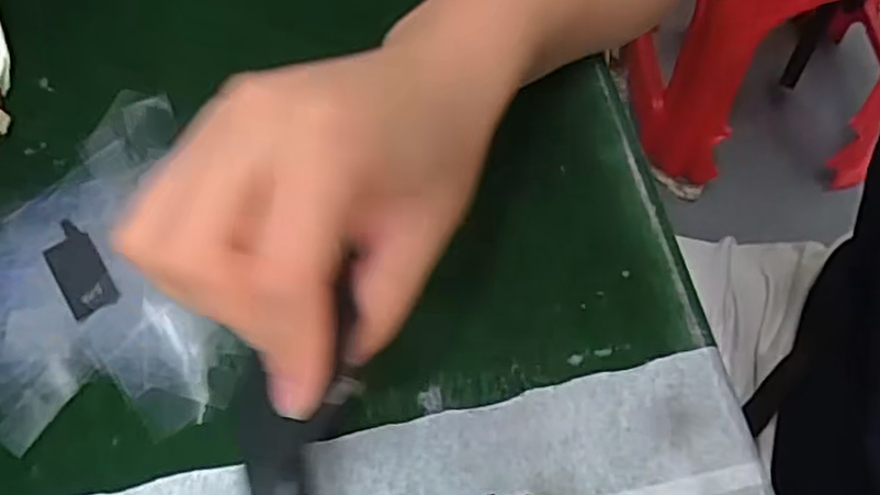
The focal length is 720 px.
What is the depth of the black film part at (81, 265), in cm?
29.0
